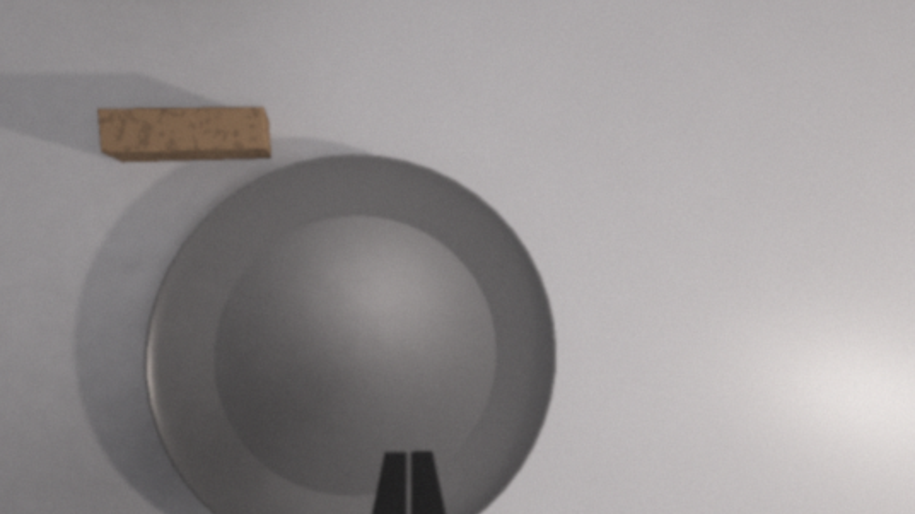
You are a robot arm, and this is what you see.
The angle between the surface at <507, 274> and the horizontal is 22°.
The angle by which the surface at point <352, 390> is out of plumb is 90°.
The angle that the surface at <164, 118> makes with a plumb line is 89°.
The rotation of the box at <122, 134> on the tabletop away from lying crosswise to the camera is 3°.
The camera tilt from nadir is 13°.
